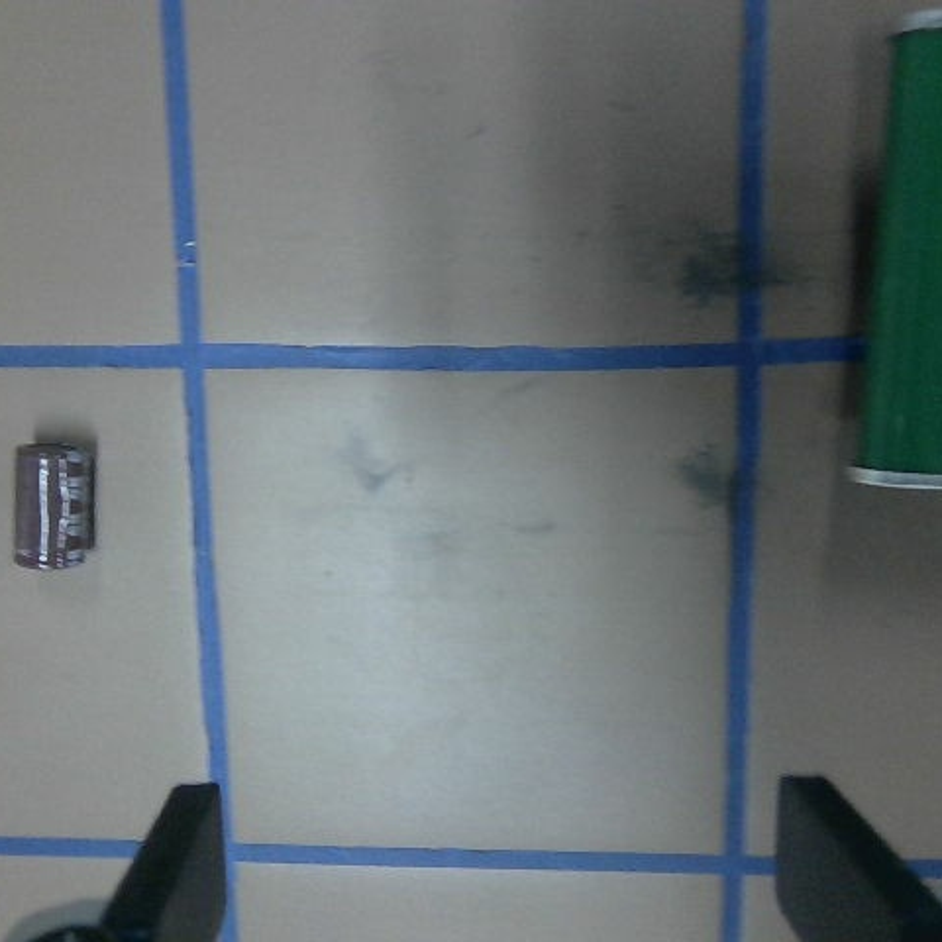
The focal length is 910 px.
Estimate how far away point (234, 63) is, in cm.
38.3
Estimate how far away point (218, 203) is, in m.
0.393
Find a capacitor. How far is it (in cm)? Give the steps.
Pixel: (52, 471)
Edges: (53, 444), (53, 568)
Span in pixels = 568 - 444 = 124 px
Physical span ≈ 5.4 cm
Depth = focal length × physical span / span in pixels = 910 × 5.4 / 124 = 39.6 cm
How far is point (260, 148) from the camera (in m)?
0.388
